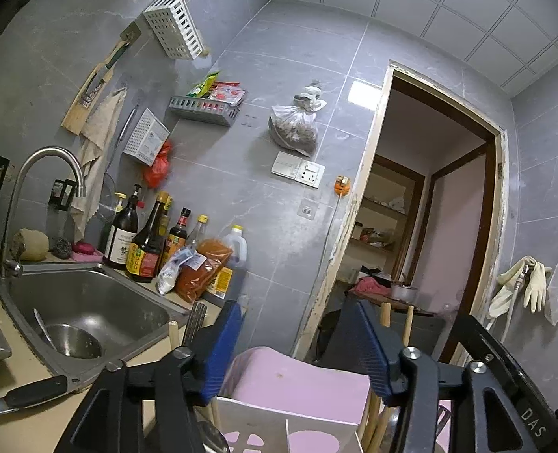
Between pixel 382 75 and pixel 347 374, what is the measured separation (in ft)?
3.776

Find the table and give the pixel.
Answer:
(21, 435)

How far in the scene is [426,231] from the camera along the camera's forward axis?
5.862 feet

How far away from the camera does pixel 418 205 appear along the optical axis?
1.994 metres

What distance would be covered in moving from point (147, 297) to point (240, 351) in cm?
40.1

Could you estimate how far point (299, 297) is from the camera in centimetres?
78.2

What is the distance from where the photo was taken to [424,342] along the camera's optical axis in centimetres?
107.9

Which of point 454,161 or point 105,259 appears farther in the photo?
point 454,161

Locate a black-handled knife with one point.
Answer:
[21,397]

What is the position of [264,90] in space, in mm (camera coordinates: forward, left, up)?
(876, 68, 557)

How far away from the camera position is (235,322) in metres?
0.114

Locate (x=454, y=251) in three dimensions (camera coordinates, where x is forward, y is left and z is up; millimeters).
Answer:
(1285, -1159, -146)

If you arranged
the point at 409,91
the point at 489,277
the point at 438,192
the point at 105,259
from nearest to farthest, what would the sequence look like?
1. the point at 105,259
2. the point at 489,277
3. the point at 409,91
4. the point at 438,192

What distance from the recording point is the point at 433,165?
193.3 cm

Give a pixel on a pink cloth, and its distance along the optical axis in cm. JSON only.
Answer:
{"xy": [293, 379], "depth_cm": 38.1}

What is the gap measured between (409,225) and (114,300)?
2.209 m

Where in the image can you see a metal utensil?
[214, 442]

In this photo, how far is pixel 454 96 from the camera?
0.848 m

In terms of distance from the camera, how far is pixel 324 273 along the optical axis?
0.789 metres

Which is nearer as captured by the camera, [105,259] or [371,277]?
[105,259]

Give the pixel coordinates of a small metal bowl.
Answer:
(75, 340)

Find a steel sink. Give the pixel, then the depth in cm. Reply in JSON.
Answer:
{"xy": [96, 305], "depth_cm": 49.6}

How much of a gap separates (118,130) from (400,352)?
2.716 ft
